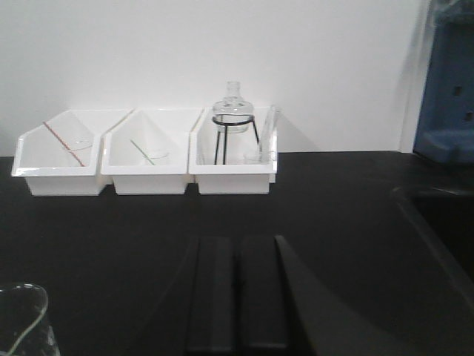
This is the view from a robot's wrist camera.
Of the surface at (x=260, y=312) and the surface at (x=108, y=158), the surface at (x=260, y=312) is higher.
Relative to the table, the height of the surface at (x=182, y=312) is 0.25 m.
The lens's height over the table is 0.31 m.
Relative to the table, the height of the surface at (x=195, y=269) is 0.25 m.
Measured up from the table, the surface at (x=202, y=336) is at 0.26 m.
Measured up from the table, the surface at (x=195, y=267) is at 0.25 m.
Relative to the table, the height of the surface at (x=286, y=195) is 0.00 m.
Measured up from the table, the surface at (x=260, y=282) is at 0.25 m.
